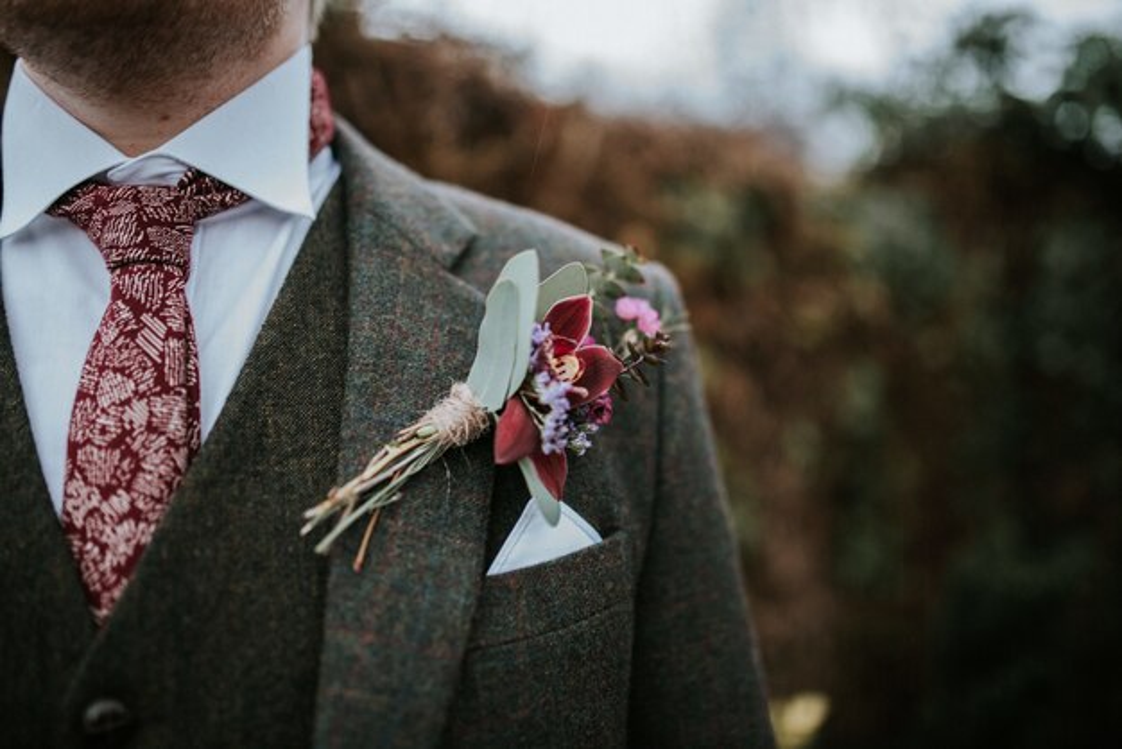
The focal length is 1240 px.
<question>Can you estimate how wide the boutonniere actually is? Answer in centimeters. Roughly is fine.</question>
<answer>7</answer>
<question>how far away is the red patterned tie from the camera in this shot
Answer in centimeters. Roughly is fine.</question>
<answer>56</answer>
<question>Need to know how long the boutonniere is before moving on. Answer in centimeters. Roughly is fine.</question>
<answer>19</answer>
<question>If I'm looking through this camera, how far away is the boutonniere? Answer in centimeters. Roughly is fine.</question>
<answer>56</answer>
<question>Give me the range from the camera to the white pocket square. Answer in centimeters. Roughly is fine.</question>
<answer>59</answer>
